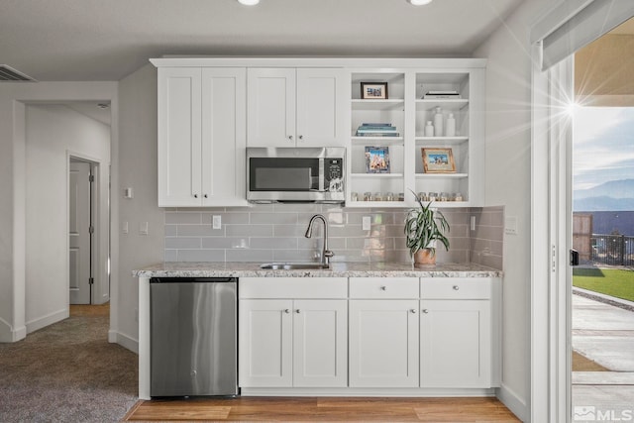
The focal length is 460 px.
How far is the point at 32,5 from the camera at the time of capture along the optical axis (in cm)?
279

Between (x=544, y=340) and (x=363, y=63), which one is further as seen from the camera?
(x=363, y=63)

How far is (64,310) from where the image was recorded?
5348mm

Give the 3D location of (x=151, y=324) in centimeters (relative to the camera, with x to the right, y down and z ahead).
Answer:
(-108, 74, 298)

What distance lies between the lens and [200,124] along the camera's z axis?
335 centimetres

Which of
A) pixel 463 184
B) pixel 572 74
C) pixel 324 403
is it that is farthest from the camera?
pixel 463 184

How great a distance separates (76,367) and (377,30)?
348 centimetres

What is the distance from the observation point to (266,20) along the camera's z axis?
301 cm

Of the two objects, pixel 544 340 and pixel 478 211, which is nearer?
pixel 544 340

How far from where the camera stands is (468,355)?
3.03 metres

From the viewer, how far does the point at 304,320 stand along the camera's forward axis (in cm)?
302

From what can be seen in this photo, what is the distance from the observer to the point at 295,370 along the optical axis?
303 centimetres

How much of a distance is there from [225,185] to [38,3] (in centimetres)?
159

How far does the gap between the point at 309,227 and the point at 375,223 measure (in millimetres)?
608

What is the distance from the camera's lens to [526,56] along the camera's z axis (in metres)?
2.75

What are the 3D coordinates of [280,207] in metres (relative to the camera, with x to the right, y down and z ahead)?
(-0.29, -0.03, 3.66)

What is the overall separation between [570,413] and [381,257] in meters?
1.61

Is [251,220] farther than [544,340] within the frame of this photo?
Yes

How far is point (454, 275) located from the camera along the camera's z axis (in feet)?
9.89

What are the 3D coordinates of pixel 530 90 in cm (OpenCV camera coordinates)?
(125, -71, 269)

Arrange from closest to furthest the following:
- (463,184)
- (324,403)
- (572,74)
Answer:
(572,74)
(324,403)
(463,184)

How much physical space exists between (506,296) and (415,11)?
6.31ft

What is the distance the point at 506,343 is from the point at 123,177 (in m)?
3.41
